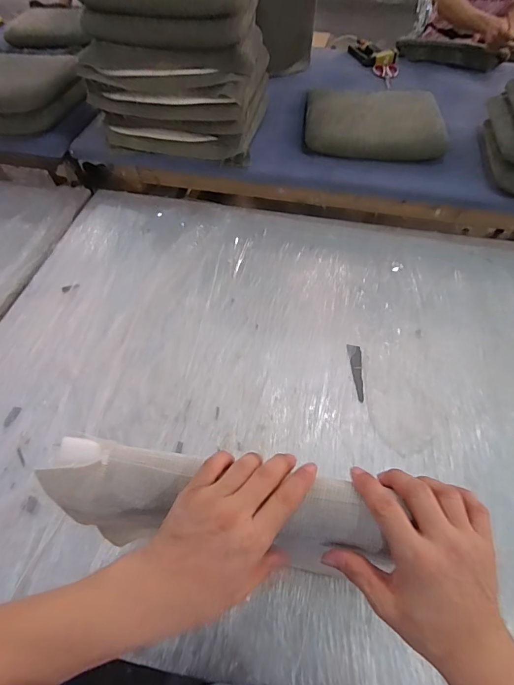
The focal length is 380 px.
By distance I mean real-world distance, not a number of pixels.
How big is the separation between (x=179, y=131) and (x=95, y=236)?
41.6 centimetres

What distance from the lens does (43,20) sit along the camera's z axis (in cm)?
171.1

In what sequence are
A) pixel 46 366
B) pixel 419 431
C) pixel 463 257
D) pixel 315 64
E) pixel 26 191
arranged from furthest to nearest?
pixel 315 64
pixel 26 191
pixel 463 257
pixel 46 366
pixel 419 431

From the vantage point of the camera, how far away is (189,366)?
0.955 m

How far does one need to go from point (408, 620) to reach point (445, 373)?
72.2 centimetres

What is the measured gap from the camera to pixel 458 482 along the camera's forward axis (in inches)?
31.38

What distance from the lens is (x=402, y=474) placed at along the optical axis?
1.209 feet

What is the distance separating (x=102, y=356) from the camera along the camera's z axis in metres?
0.956

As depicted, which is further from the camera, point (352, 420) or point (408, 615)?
point (352, 420)

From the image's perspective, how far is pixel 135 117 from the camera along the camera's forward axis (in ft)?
3.737

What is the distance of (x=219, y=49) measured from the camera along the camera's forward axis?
3.276 ft

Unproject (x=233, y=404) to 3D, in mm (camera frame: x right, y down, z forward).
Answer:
(-55, 145, 900)

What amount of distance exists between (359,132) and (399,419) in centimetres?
87.2

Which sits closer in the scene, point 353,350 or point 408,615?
point 408,615

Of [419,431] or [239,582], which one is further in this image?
[419,431]

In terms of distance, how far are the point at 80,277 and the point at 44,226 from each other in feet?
0.905

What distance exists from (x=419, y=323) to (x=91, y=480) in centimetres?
88.2

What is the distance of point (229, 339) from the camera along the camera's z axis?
3.294 ft

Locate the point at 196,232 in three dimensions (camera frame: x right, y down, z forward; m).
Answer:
(-0.191, -0.346, 1.211)

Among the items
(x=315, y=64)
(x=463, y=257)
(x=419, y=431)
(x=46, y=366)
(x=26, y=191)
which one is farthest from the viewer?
(x=315, y=64)

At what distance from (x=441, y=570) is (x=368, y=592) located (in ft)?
0.224

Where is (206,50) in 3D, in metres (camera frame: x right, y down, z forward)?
(-0.132, -0.758, 0.998)

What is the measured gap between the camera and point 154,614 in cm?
28.5
